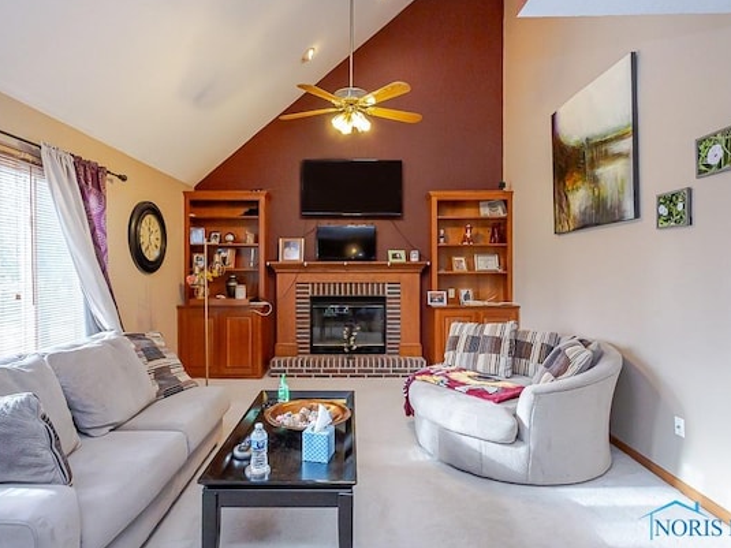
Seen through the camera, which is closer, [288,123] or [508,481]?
[508,481]

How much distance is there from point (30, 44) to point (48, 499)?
8.43 ft

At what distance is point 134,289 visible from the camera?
426 cm

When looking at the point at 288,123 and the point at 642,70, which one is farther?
the point at 288,123

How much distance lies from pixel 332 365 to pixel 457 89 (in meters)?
4.08

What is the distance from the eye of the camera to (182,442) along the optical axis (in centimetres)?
243

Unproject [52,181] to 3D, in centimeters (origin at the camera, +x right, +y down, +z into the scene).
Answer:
(-220, -65, 303)

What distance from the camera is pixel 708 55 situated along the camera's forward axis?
250 centimetres

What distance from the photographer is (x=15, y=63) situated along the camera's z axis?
102 inches

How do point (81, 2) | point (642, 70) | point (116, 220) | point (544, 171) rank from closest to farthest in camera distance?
point (81, 2), point (642, 70), point (116, 220), point (544, 171)

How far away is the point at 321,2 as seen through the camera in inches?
170

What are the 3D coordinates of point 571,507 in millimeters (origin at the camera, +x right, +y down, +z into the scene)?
(1150, 1304, 2468)

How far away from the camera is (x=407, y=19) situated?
5.96 meters

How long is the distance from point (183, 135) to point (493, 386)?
3.92 metres

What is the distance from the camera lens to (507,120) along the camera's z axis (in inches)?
231

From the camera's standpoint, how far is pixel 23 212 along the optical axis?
2.96m

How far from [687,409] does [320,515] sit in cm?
223

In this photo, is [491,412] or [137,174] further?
[137,174]

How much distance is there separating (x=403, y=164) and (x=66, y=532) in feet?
17.6

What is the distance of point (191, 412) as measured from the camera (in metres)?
2.75

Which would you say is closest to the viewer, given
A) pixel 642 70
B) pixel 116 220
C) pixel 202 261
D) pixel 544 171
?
pixel 642 70

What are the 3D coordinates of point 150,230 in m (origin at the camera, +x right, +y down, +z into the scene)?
(-2.27, -0.46, 4.58)

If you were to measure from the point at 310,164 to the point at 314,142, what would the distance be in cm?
32
